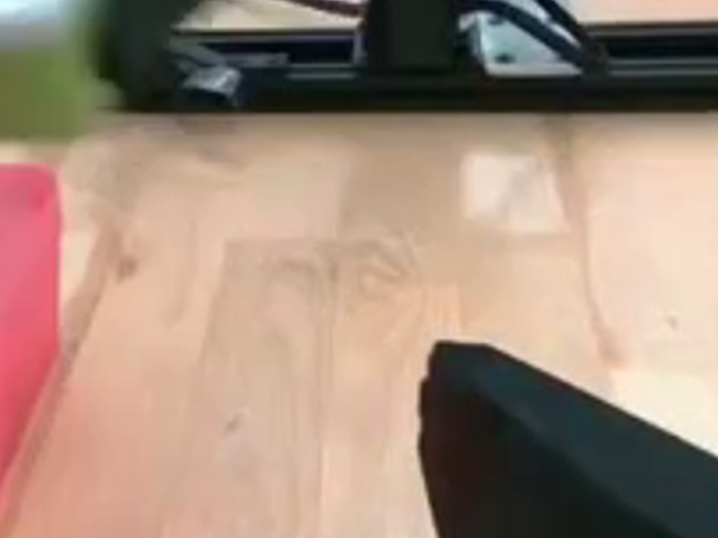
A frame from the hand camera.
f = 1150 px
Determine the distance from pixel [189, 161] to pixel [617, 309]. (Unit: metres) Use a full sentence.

Pixel [617, 309] lies at a distance from pixel [189, 161] of about 0.212 m.

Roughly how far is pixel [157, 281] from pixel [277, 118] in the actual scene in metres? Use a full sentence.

The vector from pixel [157, 281] to pixel [277, 118] has a length of 0.161 m.

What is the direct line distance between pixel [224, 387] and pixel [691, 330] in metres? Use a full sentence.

Measured in 3D, the distance from pixel [224, 387] to pixel [691, 330] is 0.165 m.

